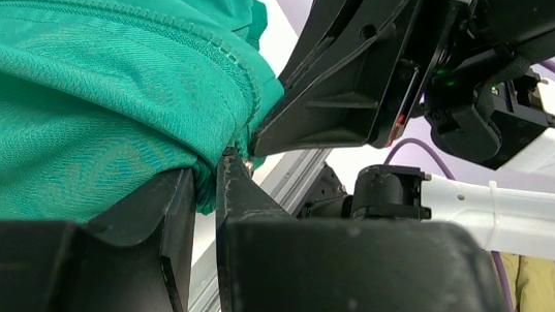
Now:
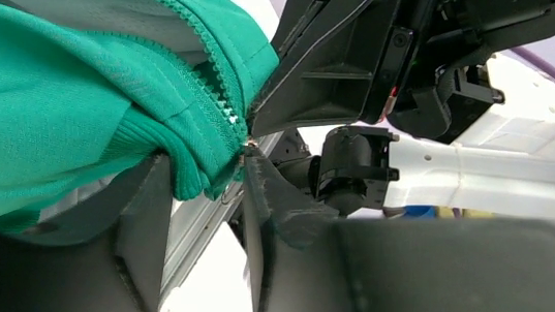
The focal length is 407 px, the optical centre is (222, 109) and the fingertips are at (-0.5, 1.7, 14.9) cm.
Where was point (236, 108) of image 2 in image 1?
[241, 132]
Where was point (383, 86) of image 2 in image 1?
[390, 114]
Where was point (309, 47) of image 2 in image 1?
[312, 80]
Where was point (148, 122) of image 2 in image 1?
[165, 142]
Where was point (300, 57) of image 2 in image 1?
[303, 89]
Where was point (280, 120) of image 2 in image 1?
[283, 143]
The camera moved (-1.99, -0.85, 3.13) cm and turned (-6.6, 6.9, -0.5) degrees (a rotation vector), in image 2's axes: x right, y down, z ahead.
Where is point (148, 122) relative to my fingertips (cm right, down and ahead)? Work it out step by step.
Match in image 1: (165, 142)
Lens distortion: small
Without the rotation = (165, 142) rotated by (6.6, -6.9, 0.5) degrees = (114, 94)
Disparity in x = 114 − 148 = -34 px
Pixels from centre = 114 − 222 = -108 px
Depth = (focal length × move right − pixels from centre × move ahead) ÷ disparity = (407 × (-1.99) − (-108) × 3.13) ÷ (-34) = (-809.93 − (-338.04)) ÷ (-34) = -471.89 ÷ (-34) = 13.9 cm
Right of the camera = (x − centre x) × depth ÷ focal length = (148 − 222) × 13.9 ÷ 407 = -2.5 cm
Down from the camera = (y − centre y) × depth ÷ focal length = (122 − 109) × 13.9 ÷ 407 = 0.4 cm
Offset = (right, down, depth) − fingertips = (-2.5, 0.4, 13.9) − (-0.5, 1.7, 14.9) = (-2.0, -1.3, -1.0) cm
Between the fingers? maybe
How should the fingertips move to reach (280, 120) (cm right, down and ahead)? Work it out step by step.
Match in image 1: (283, 143)
Lens distortion: small
Without the rotation = (283, 143) rotated by (6.6, -6.9, 0.5) degrees = (233, 96)
Disparity in x = 233 − 280 = -47 px
Pixels from centre = 233 − 222 = 11 px
Depth = (focal length × move right − pixels from centre × move ahead) ÷ disparity = (407 × (-1.99) − 11 × 3.13) ÷ (-47) = (-809.93 − 34.43) ÷ (-47) = -844.36 ÷ (-47) = 18.0 cm
Right of the camera = (x − centre x) × depth ÷ focal length = (280 − 222) × 18.0 ÷ 407 = 2.6 cm
Down from the camera = (y − centre y) × depth ÷ focal length = (120 − 109) × 18.0 ÷ 407 = 0.5 cm
Offset = (right, down, depth) − fingertips = (2.6, 0.5, 18.0) − (-0.5, 1.7, 14.9) = (3.1, -1.2, 3.1) cm
Between the fingers? no
